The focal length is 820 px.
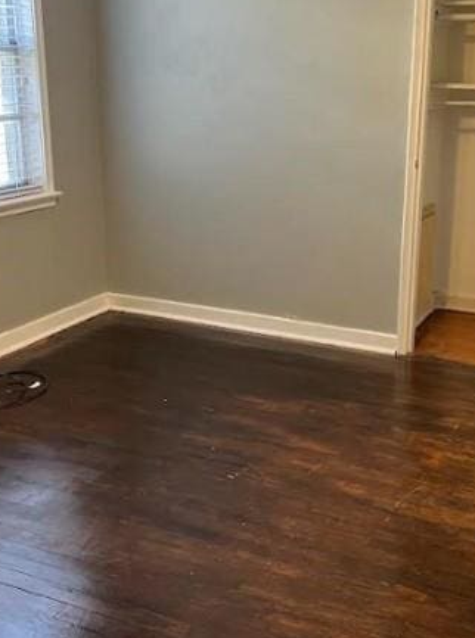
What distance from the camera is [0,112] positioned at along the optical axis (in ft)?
13.2

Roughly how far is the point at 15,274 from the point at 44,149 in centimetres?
66

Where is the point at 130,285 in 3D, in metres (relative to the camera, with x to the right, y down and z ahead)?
(-0.62, -0.20, 4.87)

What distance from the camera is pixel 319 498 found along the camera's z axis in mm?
2809

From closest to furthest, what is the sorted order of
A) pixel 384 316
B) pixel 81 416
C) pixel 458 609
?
pixel 458 609
pixel 81 416
pixel 384 316

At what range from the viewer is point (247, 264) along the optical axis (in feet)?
14.6

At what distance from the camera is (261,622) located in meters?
2.22

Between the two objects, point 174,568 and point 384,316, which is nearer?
point 174,568

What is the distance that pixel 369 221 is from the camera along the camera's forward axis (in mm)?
4058

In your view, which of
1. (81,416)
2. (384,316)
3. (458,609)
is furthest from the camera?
(384,316)

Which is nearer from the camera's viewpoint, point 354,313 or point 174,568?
point 174,568

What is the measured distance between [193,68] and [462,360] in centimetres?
205

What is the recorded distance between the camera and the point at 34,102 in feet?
13.7

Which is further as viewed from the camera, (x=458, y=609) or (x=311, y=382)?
(x=311, y=382)

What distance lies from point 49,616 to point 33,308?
7.70 ft

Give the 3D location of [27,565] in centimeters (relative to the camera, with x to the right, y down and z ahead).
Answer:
(-62, 73, 251)

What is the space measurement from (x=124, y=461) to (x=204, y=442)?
12.6 inches

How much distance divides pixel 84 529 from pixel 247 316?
205 centimetres

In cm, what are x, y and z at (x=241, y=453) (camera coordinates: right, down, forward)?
(2, 51, 315)

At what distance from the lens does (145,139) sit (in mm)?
4535

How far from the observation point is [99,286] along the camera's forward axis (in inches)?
192

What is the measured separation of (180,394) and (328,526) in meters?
1.24

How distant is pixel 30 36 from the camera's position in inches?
161
